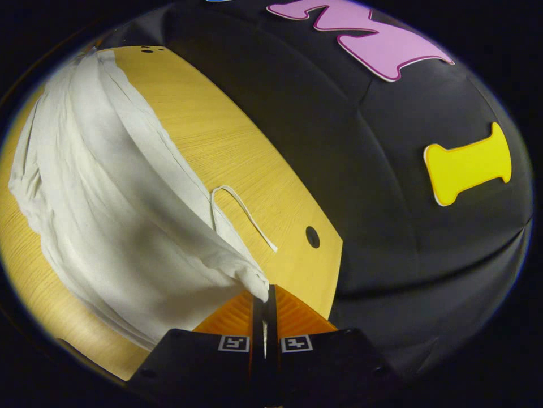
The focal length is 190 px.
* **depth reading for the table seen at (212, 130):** 13.0 inches
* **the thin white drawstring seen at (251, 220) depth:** 11.3 inches
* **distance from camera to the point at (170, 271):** 5.7 inches
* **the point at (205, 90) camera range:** 15.5 inches
